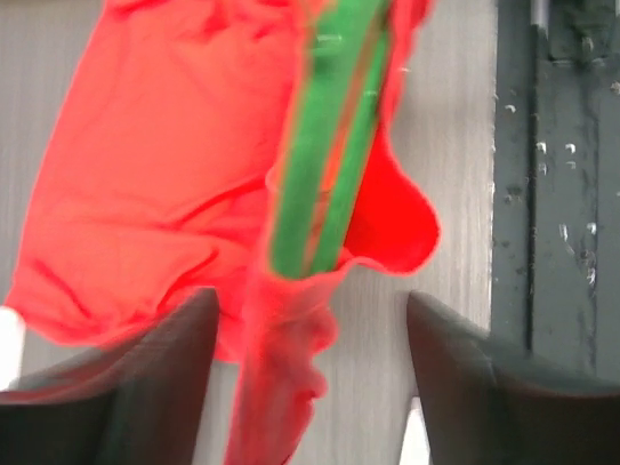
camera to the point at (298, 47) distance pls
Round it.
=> 0.53 m.
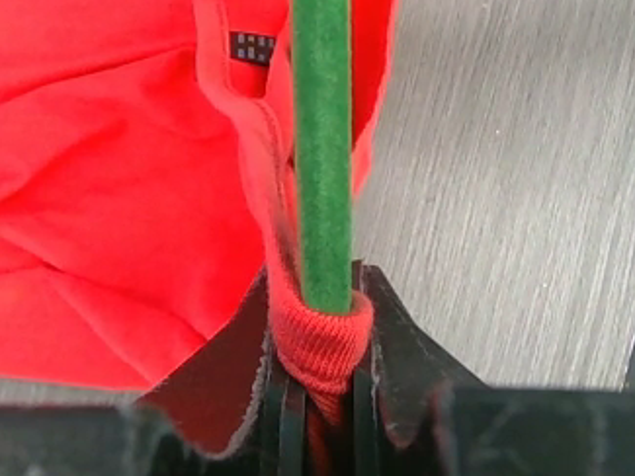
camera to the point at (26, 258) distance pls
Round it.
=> 0.45 m.
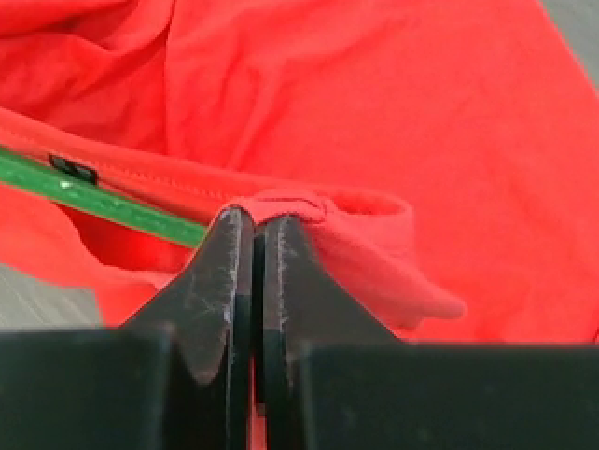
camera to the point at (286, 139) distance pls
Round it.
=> 0.51 m.
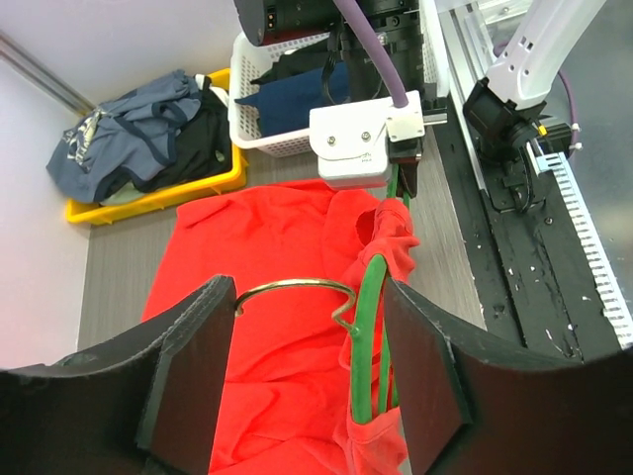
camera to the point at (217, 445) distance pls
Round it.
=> 0.57 m.
